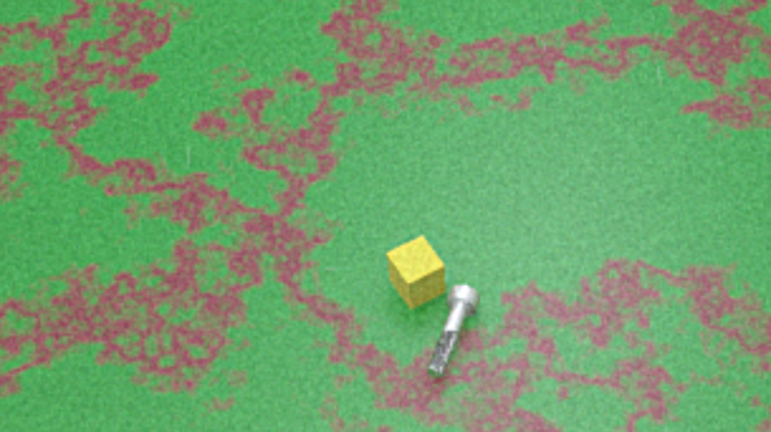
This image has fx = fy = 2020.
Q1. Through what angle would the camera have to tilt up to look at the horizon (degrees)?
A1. 52 deg.

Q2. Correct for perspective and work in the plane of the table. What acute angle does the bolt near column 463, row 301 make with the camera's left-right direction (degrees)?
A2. 70 deg.

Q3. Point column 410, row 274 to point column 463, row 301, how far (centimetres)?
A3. 3.6 centimeters.

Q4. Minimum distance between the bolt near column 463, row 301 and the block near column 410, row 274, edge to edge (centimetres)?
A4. 0.7 centimeters.

